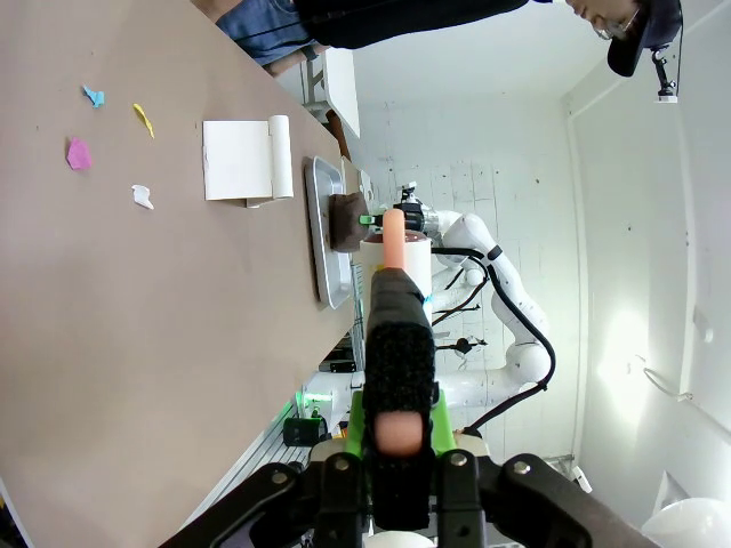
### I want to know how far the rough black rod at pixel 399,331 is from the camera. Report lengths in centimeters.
Roughly 10 cm from the viewpoint.

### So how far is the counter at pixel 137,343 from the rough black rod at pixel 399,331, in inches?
13 in

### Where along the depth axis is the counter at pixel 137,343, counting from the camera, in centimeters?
33 cm, roughly.

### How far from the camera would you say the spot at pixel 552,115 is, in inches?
The camera is 139 in from the spot at pixel 552,115.

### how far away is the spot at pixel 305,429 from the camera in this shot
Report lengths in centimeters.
The depth is 102 cm.

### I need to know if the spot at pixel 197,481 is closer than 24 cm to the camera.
No

